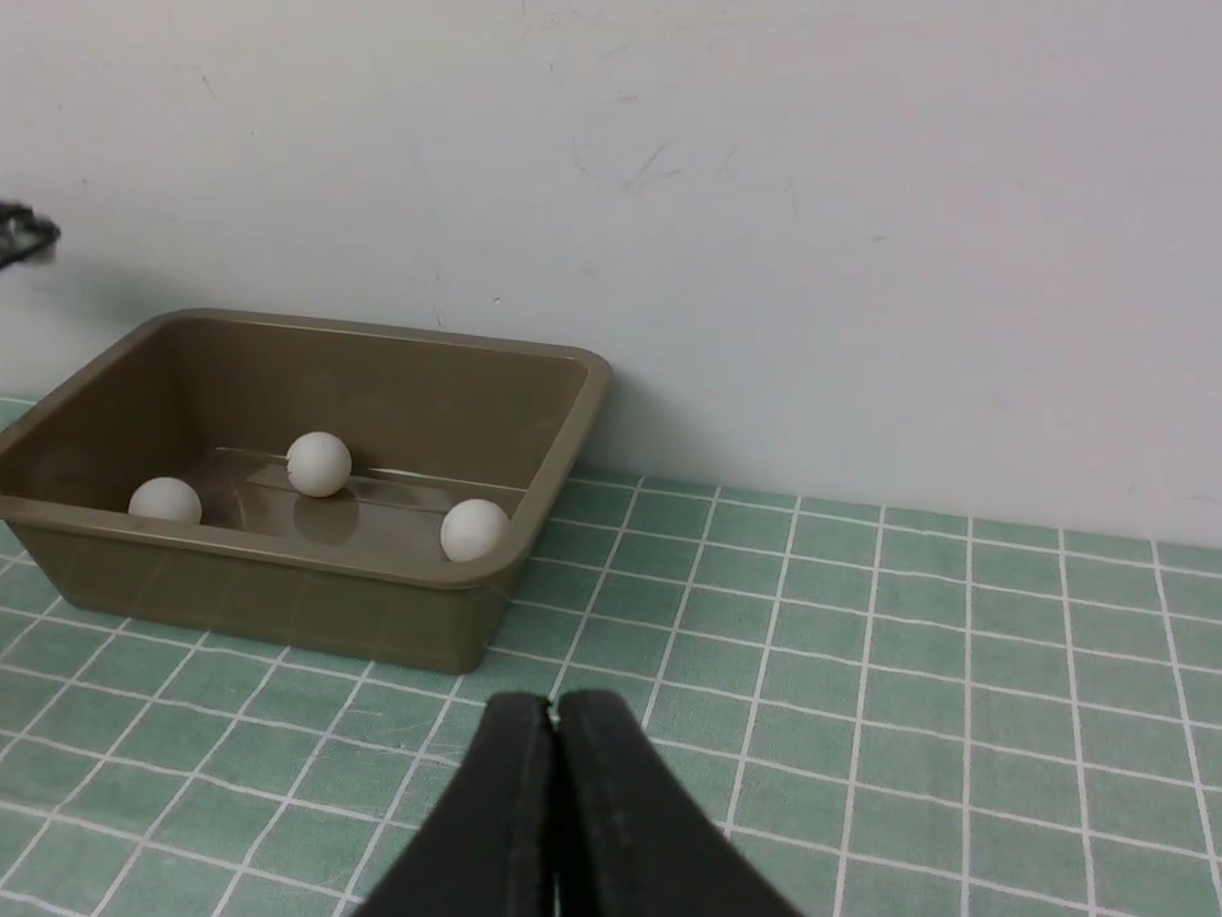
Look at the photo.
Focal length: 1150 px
To fit around the white table tennis ball located at (320,456), the fingers should spread 3.9 cm.
The range from the camera to the white table tennis ball located at (320,456) is 71.1 cm.
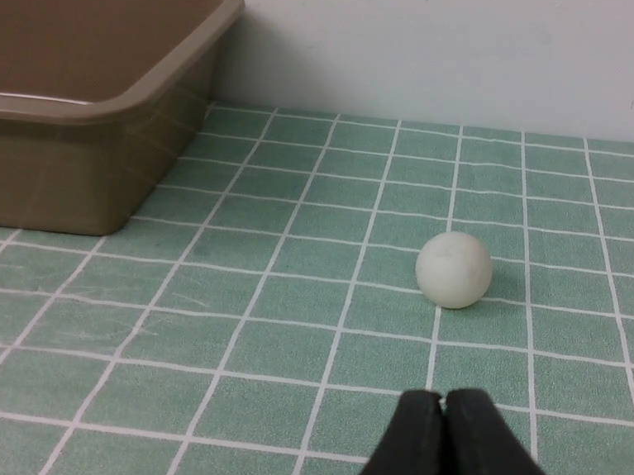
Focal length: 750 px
The range from the camera to the white table tennis ball is 38.0 cm.
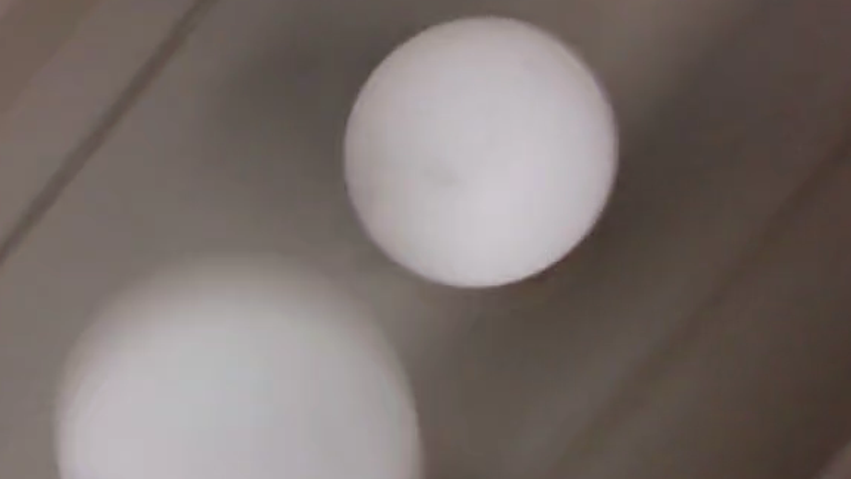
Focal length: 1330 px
The range from the camera to the white table tennis ball located at (479,133) is 19.2 cm.
